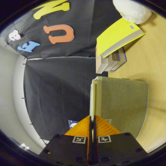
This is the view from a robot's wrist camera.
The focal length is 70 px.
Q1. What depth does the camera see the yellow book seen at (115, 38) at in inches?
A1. The depth is 9.3 inches.

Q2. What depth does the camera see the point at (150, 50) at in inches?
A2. The depth is 5.9 inches.

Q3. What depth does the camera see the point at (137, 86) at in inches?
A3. The depth is 6.0 inches.

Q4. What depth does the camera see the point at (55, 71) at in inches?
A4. The depth is 38.3 inches.

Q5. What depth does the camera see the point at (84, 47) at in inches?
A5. The depth is 29.8 inches.

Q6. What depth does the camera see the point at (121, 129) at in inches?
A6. The depth is 5.2 inches.

